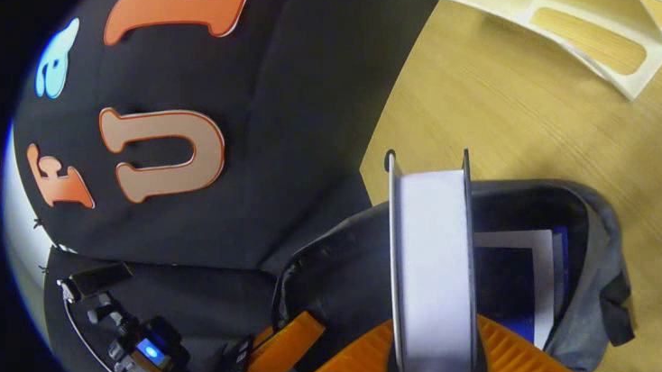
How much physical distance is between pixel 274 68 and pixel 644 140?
579mm

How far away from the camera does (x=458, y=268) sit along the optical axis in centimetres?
9.5

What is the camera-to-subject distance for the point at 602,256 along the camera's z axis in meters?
0.151

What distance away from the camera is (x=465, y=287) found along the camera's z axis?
0.092m

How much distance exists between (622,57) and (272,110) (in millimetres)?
598

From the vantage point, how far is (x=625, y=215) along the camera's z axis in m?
0.153

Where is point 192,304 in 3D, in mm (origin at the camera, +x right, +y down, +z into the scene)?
(-416, 345, 677)

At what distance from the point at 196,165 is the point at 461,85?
0.573 metres

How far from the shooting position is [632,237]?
0.143 m

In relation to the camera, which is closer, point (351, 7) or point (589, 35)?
point (589, 35)

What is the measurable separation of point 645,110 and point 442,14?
0.464m

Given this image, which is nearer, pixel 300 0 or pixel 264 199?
pixel 300 0

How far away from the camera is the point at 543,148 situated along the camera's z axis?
254 mm

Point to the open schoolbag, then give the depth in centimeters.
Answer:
[594,233], 15.5 centimeters

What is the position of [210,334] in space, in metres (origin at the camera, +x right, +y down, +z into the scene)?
(-0.383, 0.444, 0.671)

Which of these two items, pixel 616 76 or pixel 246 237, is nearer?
pixel 616 76

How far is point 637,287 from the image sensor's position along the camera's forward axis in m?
0.128

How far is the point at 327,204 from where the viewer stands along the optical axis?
2.474 ft
